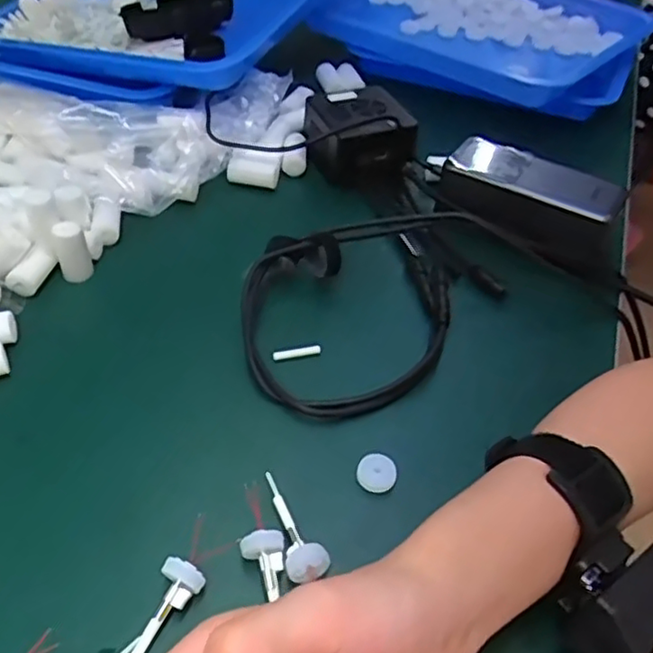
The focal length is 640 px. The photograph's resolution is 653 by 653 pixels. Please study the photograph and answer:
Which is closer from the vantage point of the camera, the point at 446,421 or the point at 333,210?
the point at 446,421

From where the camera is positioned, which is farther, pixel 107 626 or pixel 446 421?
pixel 446 421

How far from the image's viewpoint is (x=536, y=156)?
1.641ft

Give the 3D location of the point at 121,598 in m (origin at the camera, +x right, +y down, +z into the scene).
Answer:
(-0.097, 0.129, 0.296)

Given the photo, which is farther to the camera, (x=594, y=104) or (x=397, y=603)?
(x=594, y=104)

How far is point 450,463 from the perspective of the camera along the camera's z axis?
0.367 metres

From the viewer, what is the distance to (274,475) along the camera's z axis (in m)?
0.346

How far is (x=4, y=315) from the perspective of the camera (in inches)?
15.75

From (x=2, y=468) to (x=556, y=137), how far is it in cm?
59.8

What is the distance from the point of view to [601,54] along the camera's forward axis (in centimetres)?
69.7

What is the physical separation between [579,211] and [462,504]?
0.950 feet

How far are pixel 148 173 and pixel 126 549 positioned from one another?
296mm

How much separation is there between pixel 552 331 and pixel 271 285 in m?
0.196

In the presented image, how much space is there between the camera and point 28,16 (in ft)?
2.229

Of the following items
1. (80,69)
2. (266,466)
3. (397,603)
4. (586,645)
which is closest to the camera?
(397,603)

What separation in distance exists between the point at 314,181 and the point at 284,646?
446 mm

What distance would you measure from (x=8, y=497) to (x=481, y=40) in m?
0.643

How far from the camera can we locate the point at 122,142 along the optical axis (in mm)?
524

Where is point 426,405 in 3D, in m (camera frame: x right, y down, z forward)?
(0.061, 0.049, 0.396)

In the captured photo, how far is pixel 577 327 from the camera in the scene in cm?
44.7

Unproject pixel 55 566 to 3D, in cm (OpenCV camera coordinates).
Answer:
(-13.3, 11.8, 30.7)

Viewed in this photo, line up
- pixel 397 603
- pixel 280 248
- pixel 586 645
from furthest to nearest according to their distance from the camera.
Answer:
pixel 280 248, pixel 586 645, pixel 397 603

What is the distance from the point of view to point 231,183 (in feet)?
1.789
